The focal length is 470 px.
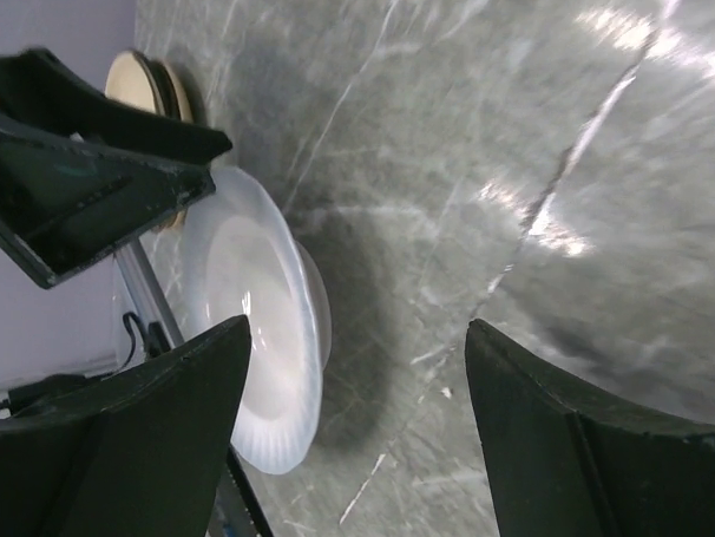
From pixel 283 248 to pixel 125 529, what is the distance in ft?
0.54

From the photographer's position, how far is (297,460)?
0.24m

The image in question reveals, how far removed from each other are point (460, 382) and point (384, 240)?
0.07 metres

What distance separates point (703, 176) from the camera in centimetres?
11.8

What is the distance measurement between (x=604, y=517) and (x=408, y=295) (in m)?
0.15

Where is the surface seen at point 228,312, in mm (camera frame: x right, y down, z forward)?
(-93, 31, 335)

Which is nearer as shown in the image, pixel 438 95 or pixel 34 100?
pixel 438 95

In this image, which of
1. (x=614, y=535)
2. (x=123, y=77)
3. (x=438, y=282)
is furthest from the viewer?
(x=123, y=77)

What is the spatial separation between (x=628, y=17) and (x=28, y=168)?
231 millimetres

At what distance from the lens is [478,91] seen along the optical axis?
170 mm

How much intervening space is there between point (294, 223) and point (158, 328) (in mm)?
350

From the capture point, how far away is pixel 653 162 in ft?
0.42

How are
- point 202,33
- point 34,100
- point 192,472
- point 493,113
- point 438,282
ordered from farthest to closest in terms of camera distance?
point 202,33 → point 34,100 → point 438,282 → point 493,113 → point 192,472

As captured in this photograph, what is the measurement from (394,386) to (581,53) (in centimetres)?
16.2

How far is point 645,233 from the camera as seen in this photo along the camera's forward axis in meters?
0.13

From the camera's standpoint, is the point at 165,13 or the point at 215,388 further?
the point at 165,13

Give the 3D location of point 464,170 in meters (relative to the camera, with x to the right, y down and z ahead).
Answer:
(0.042, -0.038, 0.180)

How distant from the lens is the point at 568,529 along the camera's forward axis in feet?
0.23

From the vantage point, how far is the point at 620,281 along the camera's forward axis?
13.8 cm

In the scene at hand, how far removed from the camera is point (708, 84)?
115mm

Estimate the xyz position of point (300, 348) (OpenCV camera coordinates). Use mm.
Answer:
(-34, 48, 279)

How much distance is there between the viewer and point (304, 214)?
0.904ft
